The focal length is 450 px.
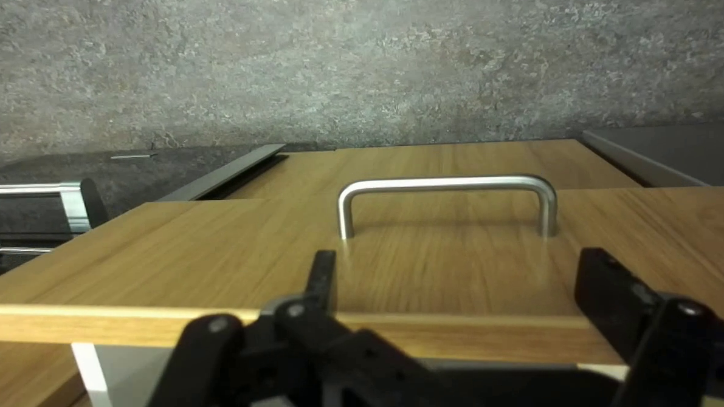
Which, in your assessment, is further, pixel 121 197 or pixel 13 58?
pixel 13 58

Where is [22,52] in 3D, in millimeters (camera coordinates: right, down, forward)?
(-807, -359, 1076)

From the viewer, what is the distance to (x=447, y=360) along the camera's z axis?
0.541 feet

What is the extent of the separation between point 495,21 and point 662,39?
301mm

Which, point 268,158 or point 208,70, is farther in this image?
point 208,70

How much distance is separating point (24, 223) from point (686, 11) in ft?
3.46

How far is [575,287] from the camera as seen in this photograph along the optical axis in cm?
16.0

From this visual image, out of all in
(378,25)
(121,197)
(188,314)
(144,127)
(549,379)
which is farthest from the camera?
(144,127)

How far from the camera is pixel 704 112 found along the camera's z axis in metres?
0.83

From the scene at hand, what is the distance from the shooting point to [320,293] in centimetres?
12.6

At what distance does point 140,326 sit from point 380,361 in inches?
5.45

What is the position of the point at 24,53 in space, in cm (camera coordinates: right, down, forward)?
(-80.0, -35.7, 107.5)

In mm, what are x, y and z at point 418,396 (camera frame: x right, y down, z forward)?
(10, 34, 78)

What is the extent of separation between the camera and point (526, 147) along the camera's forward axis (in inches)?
29.52

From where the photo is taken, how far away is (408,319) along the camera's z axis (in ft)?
0.53

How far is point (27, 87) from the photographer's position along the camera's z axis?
1.10m

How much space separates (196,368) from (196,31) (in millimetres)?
1012

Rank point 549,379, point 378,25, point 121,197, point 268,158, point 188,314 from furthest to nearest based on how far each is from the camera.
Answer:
1. point 378,25
2. point 268,158
3. point 121,197
4. point 188,314
5. point 549,379

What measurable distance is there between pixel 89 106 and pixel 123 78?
12.6 centimetres

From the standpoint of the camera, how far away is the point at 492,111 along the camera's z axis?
89.9cm

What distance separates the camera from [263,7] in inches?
36.25

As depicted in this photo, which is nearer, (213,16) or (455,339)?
(455,339)

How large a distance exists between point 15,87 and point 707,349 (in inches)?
55.58
